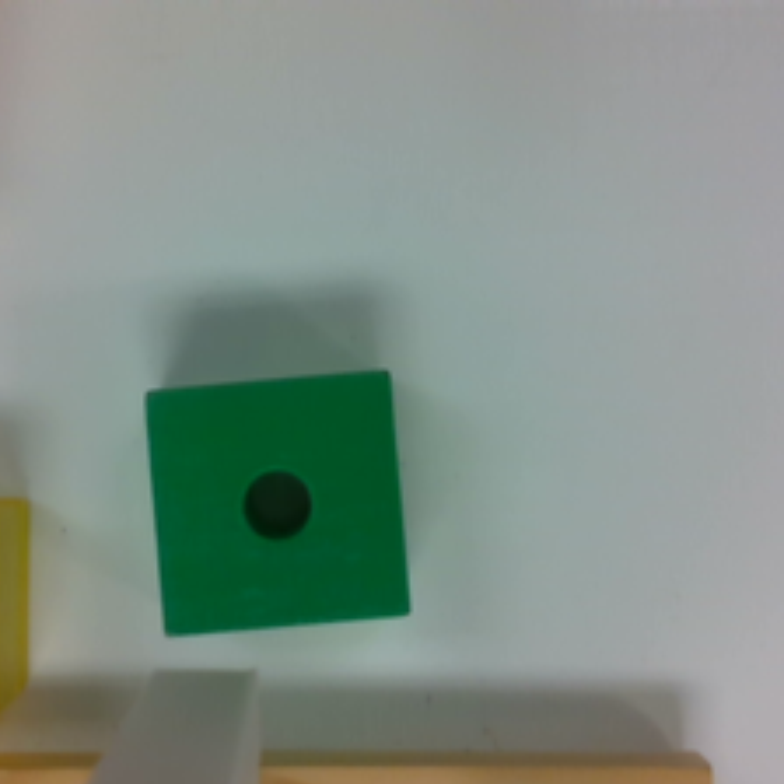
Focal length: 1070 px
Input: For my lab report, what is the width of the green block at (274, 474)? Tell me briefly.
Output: roughly 5.5 cm
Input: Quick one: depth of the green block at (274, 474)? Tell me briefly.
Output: The depth is 24.8 cm.
